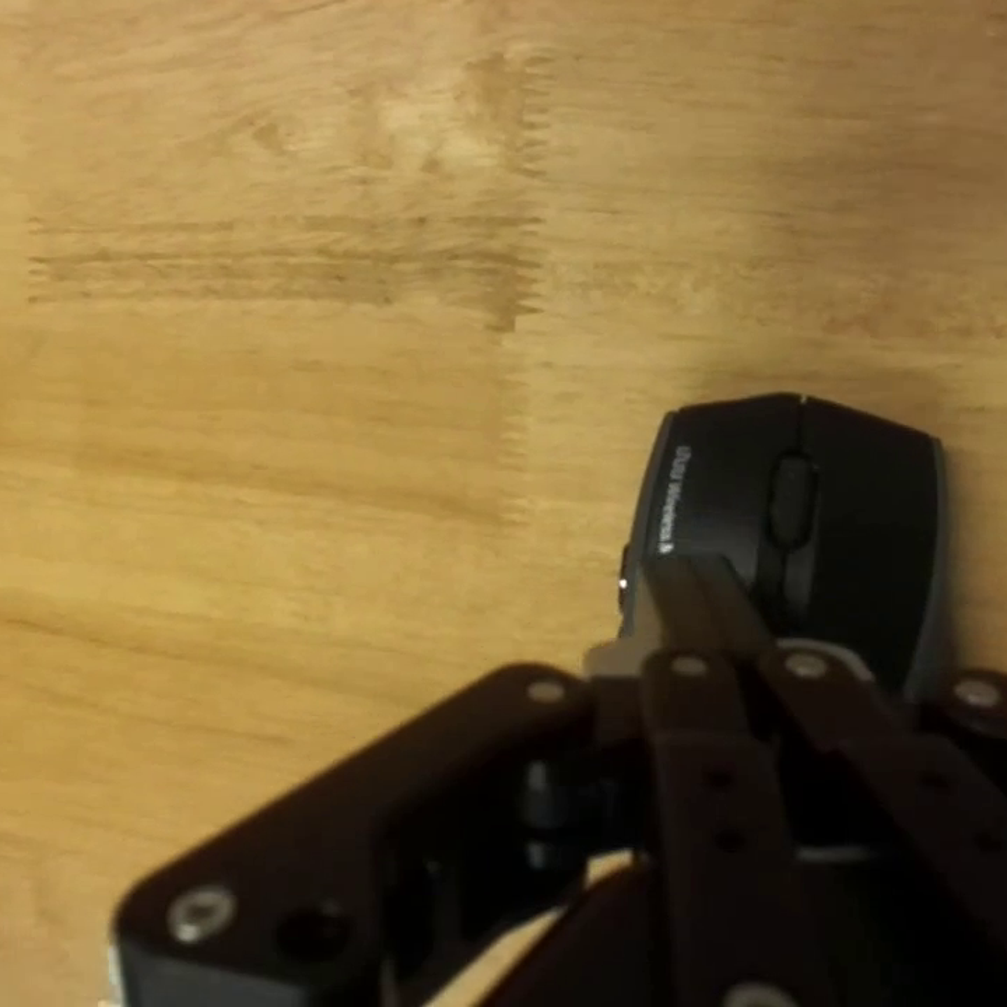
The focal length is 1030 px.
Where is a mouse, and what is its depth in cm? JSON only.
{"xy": [797, 487], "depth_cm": 19.0}
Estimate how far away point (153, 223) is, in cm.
25.2
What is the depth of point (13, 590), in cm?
28.9
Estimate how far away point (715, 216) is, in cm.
21.1
